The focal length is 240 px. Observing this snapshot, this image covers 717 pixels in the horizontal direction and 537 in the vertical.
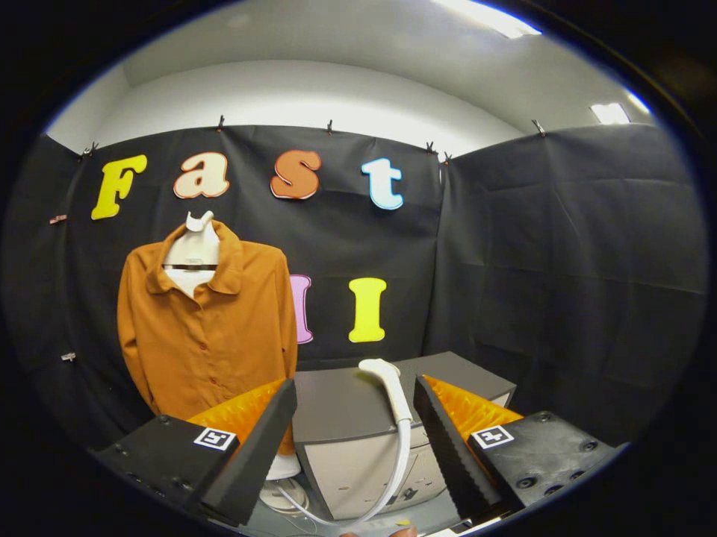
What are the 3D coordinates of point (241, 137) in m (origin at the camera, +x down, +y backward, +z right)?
(-0.649, -0.814, -0.495)

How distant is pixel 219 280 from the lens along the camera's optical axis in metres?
0.433

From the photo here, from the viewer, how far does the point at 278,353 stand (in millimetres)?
469

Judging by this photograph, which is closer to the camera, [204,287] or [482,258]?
[204,287]

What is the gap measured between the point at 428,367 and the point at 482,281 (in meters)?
0.550

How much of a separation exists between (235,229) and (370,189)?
589 millimetres

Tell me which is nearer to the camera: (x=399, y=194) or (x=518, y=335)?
(x=518, y=335)

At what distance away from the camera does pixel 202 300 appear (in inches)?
16.74

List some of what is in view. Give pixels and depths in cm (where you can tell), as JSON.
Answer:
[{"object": "wall", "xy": [546, 261], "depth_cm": 68.7}, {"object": "box", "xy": [337, 406], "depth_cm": 43.6}, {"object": "hanger", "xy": [195, 250]}]

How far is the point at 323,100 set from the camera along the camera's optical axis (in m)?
0.990

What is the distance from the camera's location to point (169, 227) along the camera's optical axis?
0.715 metres

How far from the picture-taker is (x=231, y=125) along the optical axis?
786mm

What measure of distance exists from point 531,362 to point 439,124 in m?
1.568

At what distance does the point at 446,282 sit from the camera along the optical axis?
113.7 cm

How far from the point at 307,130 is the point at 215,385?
3.765 ft

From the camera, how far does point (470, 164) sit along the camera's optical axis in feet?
3.388

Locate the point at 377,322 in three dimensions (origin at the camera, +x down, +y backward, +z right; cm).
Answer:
(27.5, -105.9, 8.5)

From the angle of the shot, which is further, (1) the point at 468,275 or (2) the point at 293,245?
(1) the point at 468,275
